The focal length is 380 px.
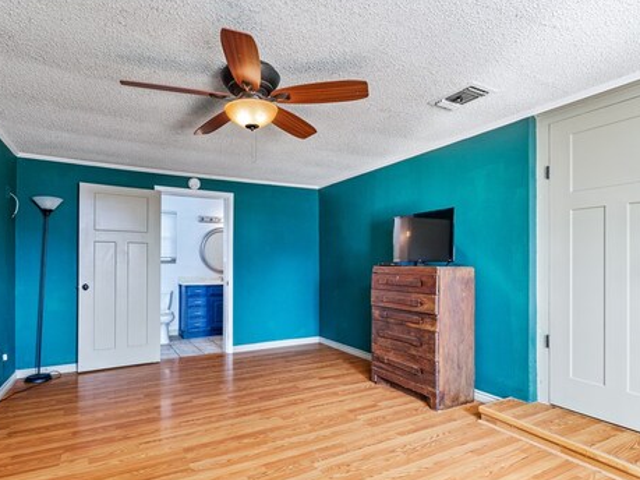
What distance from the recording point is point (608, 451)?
84.6 inches

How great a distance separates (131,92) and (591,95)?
10.1ft

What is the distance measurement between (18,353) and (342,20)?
435 cm

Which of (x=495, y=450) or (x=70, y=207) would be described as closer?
(x=495, y=450)

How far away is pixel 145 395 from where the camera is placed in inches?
132

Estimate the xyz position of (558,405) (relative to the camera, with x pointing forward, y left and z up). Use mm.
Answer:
(2825, -1781, -1242)

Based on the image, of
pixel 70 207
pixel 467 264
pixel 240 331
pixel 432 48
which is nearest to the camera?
pixel 432 48

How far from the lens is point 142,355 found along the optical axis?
173 inches

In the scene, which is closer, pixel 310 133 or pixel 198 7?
pixel 198 7

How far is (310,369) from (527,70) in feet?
11.0

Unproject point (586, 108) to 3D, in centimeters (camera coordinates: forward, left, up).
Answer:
(275, -185, 91)

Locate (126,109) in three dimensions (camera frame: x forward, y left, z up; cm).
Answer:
(290, 144, 96)

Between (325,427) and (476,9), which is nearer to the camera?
(476,9)

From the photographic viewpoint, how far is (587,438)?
231 cm

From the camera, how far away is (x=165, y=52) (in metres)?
2.11

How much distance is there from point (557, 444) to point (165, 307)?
5.49 m

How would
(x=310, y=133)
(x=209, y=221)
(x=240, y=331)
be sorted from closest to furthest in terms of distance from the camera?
(x=310, y=133) < (x=240, y=331) < (x=209, y=221)

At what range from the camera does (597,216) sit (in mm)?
2683

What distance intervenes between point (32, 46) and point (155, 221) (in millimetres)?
2657

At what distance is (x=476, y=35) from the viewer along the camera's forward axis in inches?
78.7

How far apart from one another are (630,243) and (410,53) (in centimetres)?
187

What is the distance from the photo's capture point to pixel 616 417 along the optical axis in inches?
98.5

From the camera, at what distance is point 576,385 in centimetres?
273
